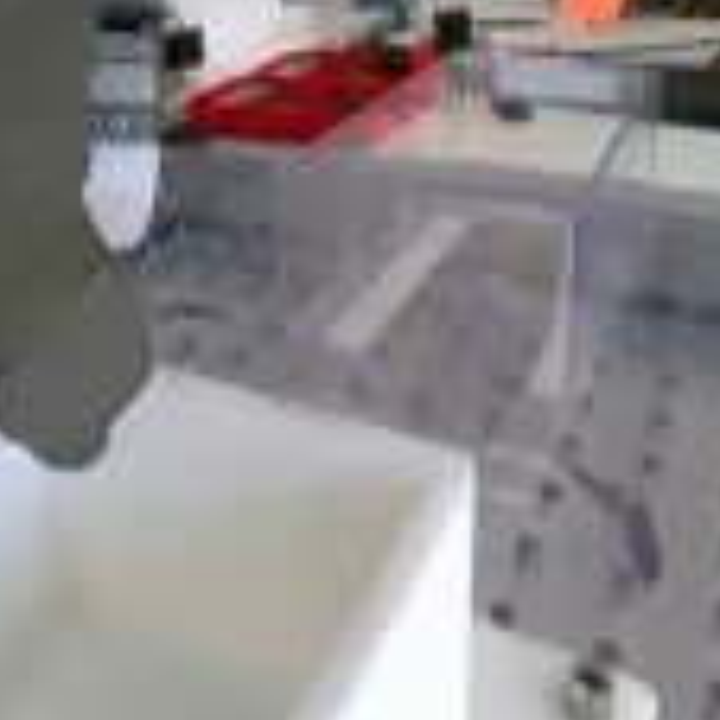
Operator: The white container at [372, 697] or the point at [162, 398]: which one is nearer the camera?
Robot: The white container at [372, 697]
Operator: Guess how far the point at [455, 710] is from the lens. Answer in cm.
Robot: 15.3 centimeters
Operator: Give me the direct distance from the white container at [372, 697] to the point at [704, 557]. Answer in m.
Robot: 0.154 meters
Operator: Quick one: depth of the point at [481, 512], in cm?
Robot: 25.8 centimeters
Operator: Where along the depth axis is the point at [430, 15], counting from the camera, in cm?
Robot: 121.7 centimeters
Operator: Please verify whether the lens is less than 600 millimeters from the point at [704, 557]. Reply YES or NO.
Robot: YES
